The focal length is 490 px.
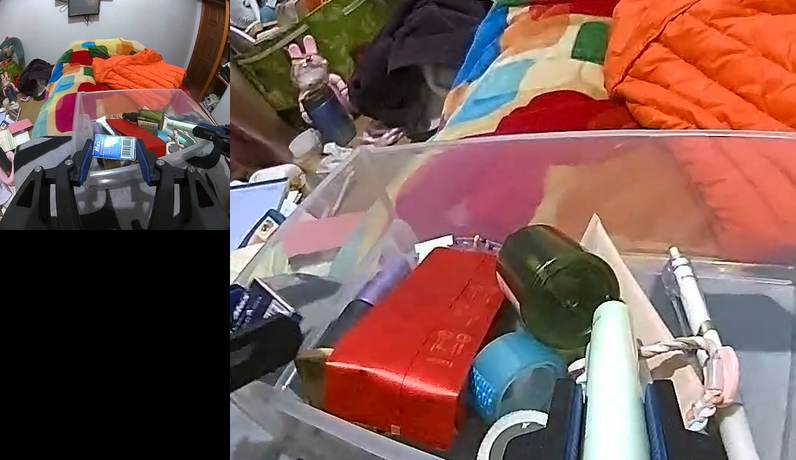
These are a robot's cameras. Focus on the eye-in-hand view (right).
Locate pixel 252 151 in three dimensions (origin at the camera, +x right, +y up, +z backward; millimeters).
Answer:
(-1024, 319, -1696)

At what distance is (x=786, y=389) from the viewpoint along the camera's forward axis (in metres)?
0.16

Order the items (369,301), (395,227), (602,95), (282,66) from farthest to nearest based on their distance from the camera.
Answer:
(282,66) > (602,95) > (395,227) > (369,301)

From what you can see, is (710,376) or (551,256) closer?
(710,376)

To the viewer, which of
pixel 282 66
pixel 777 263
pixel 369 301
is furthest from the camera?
pixel 282 66

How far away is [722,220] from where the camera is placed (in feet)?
0.68

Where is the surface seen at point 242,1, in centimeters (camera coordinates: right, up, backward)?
(-114.7, 94.0, -162.2)

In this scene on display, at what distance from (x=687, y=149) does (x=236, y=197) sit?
0.91m

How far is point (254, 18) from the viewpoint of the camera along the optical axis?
5.313ft

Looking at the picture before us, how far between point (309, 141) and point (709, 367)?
3.537 ft

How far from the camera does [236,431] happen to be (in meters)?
0.24

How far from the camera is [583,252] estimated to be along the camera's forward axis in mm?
188

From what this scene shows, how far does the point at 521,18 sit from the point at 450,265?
21.94 inches

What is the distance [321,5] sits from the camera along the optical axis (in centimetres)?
148.1

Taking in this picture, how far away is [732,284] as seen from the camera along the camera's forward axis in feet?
0.69

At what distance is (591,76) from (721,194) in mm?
407

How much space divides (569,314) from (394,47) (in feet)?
2.81

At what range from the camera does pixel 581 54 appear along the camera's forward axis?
59.8 cm

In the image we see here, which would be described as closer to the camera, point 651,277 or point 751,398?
point 751,398

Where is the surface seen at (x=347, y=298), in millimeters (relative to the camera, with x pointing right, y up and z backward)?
(-101, -39, -281)

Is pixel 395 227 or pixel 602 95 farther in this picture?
pixel 602 95

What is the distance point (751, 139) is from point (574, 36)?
497 millimetres

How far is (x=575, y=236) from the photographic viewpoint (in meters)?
0.25
